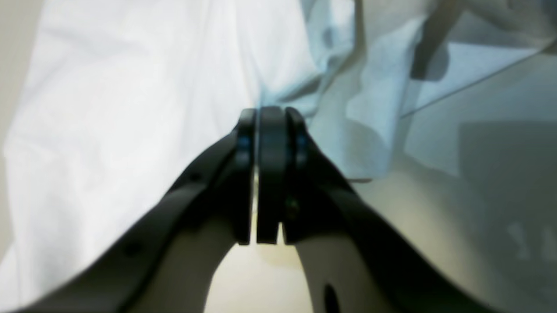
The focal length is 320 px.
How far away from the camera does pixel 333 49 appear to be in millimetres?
142

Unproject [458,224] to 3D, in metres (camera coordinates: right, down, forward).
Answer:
(0.088, 0.033, 0.158)

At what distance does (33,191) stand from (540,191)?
0.275 metres

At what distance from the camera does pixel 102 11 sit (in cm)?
17.8

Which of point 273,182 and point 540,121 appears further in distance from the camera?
point 540,121

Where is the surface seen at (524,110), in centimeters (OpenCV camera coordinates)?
(11.3, -2.1, 14.7)

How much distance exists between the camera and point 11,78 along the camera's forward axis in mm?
195

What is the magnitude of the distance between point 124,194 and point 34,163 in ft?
0.204

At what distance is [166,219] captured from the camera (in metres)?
0.070

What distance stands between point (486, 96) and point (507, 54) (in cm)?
2.1

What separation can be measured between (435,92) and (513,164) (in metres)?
0.049

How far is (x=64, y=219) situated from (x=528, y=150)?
0.830 ft

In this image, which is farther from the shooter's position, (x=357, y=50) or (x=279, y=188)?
(x=357, y=50)

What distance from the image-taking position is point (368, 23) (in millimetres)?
145

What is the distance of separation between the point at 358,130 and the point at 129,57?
13.6cm

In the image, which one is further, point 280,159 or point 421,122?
point 421,122

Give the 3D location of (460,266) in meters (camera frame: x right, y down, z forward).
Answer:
(0.090, 0.054, 0.159)

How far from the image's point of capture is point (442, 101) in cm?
15.4

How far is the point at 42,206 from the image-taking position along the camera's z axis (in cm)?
19.0

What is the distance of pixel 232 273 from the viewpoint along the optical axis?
7.27 inches

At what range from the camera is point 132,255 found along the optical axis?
6.1cm
